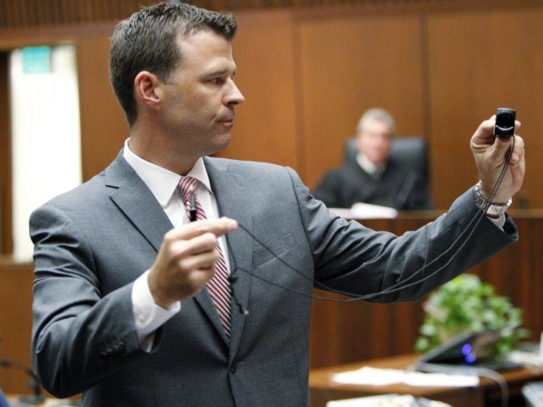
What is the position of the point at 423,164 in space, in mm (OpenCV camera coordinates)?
(1010, -259, 12551)

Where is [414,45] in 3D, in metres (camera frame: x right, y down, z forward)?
(1.09, -1.21, 14.40)

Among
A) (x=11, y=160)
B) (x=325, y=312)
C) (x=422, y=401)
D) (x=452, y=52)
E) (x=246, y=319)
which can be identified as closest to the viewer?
(x=246, y=319)

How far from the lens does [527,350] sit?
30.1ft

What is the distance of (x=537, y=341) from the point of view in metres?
9.94

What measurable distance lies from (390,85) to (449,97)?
471mm

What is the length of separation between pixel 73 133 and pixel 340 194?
488cm

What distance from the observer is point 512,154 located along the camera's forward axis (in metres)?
3.35

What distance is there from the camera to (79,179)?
54.3 feet

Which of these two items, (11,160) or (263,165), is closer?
(263,165)

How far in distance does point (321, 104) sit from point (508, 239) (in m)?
11.1

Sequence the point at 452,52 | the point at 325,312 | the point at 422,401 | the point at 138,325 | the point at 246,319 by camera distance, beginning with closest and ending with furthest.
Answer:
the point at 138,325 → the point at 246,319 → the point at 422,401 → the point at 325,312 → the point at 452,52

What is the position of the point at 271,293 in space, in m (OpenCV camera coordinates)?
(0.00, 0.17, 3.54)

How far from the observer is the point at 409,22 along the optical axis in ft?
47.2

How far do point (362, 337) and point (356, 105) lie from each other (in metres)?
4.76

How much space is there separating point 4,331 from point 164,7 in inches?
302

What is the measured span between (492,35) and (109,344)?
37.7ft

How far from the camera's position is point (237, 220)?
361cm

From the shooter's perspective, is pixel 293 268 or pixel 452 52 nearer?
pixel 293 268

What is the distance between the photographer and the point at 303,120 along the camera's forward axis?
14650mm

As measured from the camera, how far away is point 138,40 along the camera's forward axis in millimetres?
3561

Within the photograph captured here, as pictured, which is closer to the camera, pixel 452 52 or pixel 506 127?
pixel 506 127

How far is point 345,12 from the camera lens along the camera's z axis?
14.5 metres
